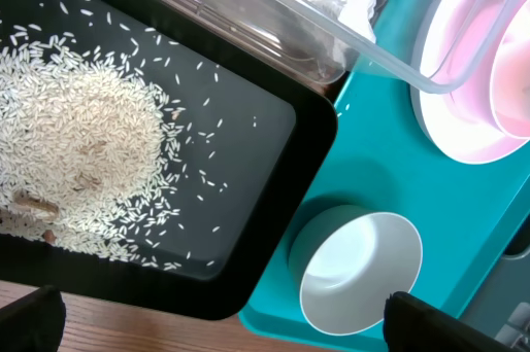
Out of the black tray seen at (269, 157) and the bowl seen at (356, 248), which is closer to the end effector? Reply in plain English.
Between the black tray and the bowl seen at (356, 248), the end effector is closest to the black tray.
